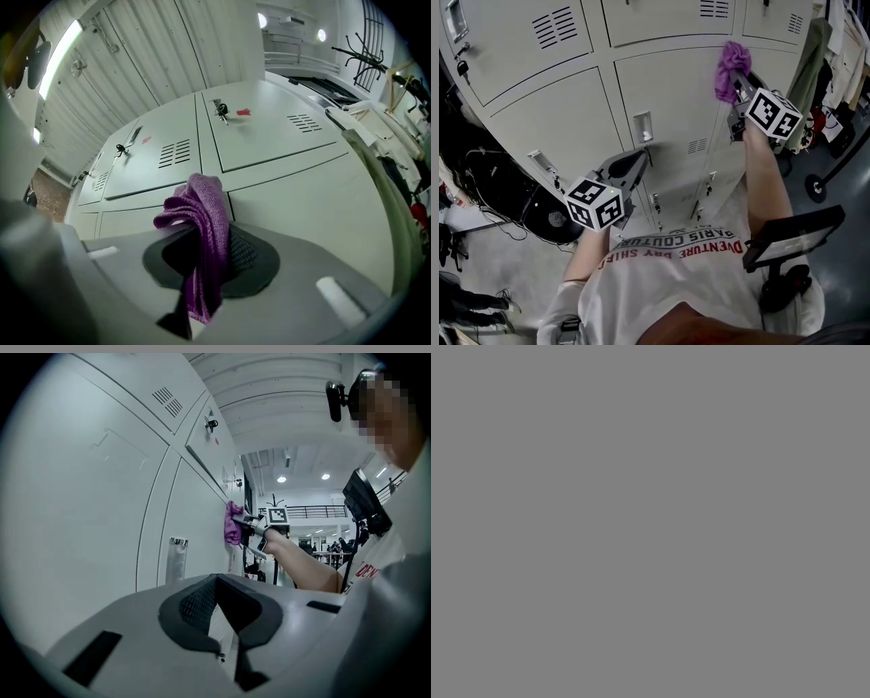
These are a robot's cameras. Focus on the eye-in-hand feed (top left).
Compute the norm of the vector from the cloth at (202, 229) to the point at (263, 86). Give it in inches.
It comes to 19.8 in.
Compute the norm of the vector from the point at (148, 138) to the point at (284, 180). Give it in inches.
It comes to 13.2 in.
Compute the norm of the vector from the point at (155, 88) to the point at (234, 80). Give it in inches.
It comes to 43.7 in.
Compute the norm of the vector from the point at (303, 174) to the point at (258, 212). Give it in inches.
It comes to 3.6 in.
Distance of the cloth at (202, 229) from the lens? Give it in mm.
That's 82 mm.
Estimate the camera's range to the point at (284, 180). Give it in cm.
12.6 cm.
